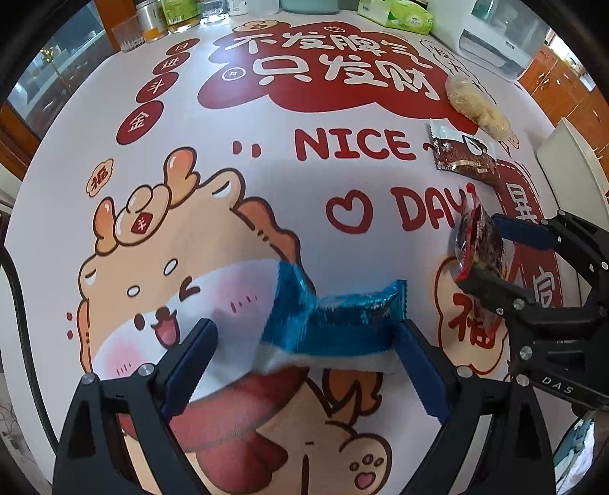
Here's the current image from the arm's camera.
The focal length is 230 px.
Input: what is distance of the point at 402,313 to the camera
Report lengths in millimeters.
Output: 109 mm
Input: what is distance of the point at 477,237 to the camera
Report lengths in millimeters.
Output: 107 mm
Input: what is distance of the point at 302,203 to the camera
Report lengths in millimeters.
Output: 131 mm
